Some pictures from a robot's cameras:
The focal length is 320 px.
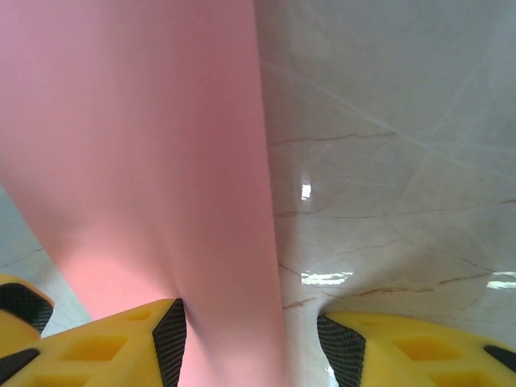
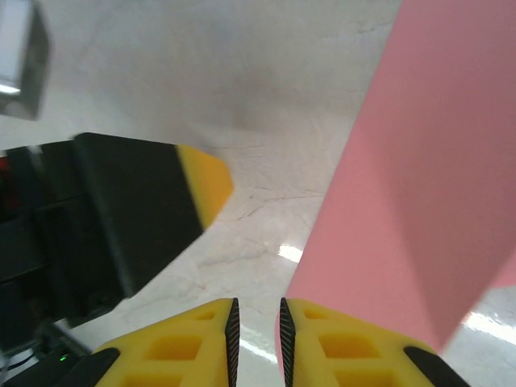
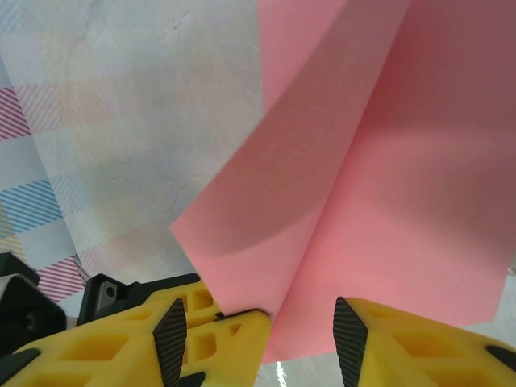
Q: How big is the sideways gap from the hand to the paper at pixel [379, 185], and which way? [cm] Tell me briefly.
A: From here, 4.3 cm right.
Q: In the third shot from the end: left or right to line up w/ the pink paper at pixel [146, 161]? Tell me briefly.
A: The pink paper at pixel [146, 161]? left.
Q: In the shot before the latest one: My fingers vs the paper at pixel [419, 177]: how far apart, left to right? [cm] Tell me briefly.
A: Something like 7.8 cm right.
